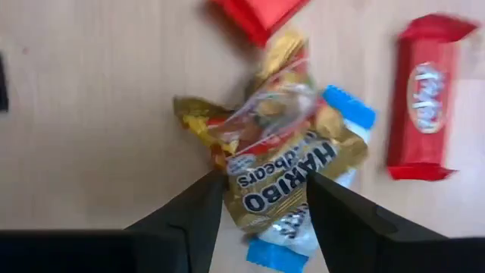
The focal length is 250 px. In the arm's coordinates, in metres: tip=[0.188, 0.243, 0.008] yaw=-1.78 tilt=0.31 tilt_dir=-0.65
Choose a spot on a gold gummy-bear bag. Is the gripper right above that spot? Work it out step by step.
Gold gummy-bear bag: at (284, 158)
Spot straight below the gripper: (268, 179)
Gap right in the picture ≈ 0.006 m
Gap up in the picture ≈ 0.009 m
Picture right, in the arm's axes = (cos(yaw), sin(yaw)) = (cos(-1.78), sin(-1.78)) = (-0.208, -0.978)
Picture up, in the arm's axes = (-sin(yaw), cos(yaw)) = (0.978, -0.208)
Move = gap right * picture right + gap up * picture up = 0.006 * (-0.208, -0.978) + 0.009 * (0.978, -0.208) = (0.008, -0.008) m
Target = tip + move = (0.188, 0.243) + (0.008, -0.008) = (0.196, 0.235) m
Distance to move = sqrt(0.008^2 + (-0.008)^2) = 0.011 m
Lined up (within 0.02 m)? 0.011 < 0.02, so yes
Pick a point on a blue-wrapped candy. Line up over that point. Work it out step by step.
Blue-wrapped candy: at (348, 106)
Spot straight below the gripper: (268, 179)
Gap right in the picture ≈ 0.043 m
Gap up in the picture ≈ 0.033 m
Picture right, in the arm's axes = (cos(yaw), sin(yaw)) = (cos(-1.78), sin(-1.78)) = (-0.208, -0.978)
Picture up, in the arm's axes = (-sin(yaw), cos(yaw)) = (0.978, -0.208)
Move = gap right * picture right + gap up * picture up = 0.043 * (-0.208, -0.978) + 0.033 * (0.978, -0.208) = (0.023, -0.049) m
Target = tip + move = (0.188, 0.243) + (0.023, -0.049) = (0.211, 0.194) m
Distance to move = sqrt(0.023^2 + (-0.049)^2) = 0.054 m
Lined up before moving (within 0.02 m)? 0.054 >= 0.02, so no
